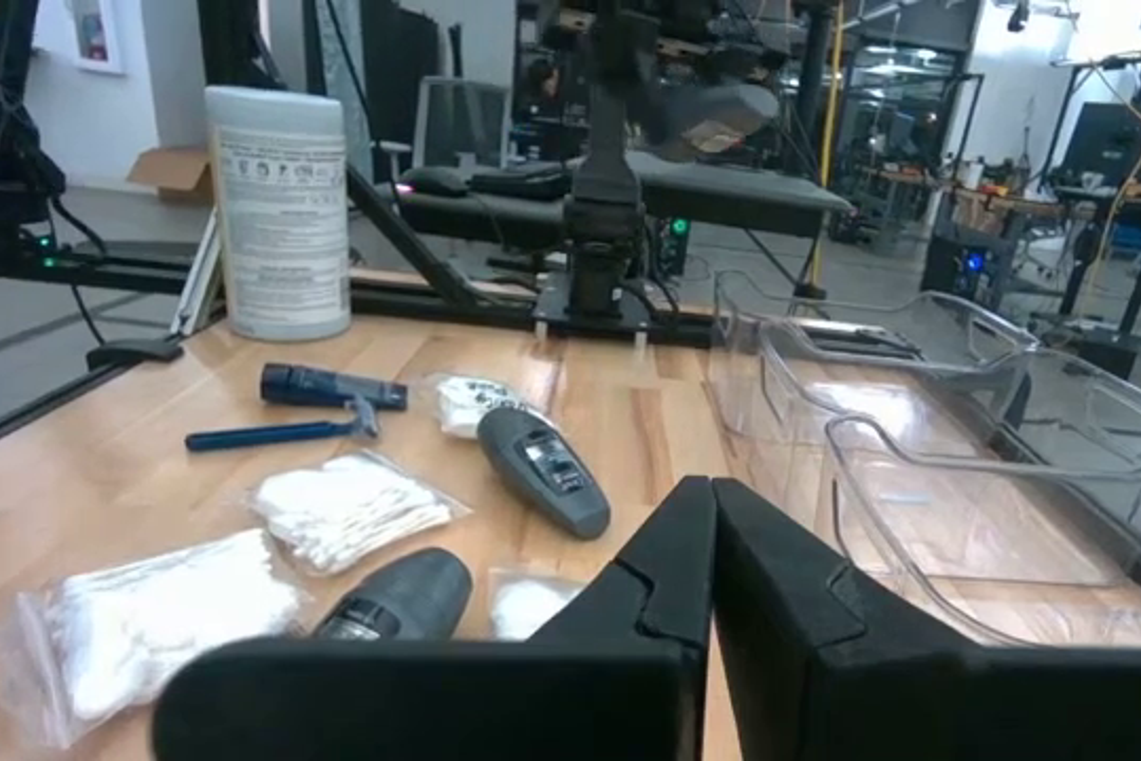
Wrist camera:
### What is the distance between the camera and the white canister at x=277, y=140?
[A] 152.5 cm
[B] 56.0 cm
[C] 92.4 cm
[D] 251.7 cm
[B]

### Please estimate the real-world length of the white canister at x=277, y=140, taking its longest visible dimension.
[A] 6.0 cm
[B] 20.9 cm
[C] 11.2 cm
[B]

